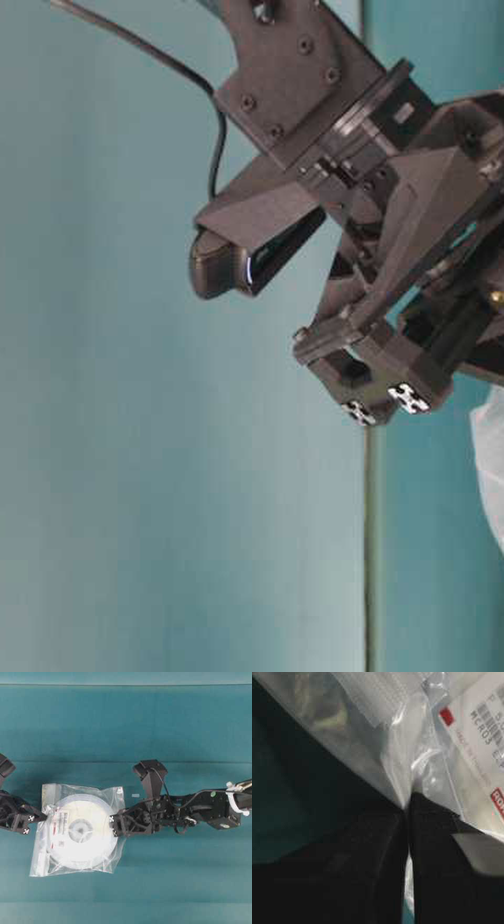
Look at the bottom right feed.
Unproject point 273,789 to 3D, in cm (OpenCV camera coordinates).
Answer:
(-2.7, -0.2, 14.8)

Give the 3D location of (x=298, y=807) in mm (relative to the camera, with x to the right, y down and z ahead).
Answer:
(-21, 3, 151)

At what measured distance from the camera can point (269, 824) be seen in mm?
148

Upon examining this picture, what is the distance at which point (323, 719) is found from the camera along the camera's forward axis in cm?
15.6

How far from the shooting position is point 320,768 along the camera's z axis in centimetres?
16.1

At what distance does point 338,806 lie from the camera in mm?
168

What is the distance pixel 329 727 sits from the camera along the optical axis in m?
0.157

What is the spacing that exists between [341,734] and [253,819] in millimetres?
34

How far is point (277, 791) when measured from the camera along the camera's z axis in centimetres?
14.8

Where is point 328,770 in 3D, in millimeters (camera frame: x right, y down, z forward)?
(-14, -8, 164)

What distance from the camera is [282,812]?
0.150m

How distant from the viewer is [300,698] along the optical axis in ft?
0.507

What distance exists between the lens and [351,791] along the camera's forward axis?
0.544ft
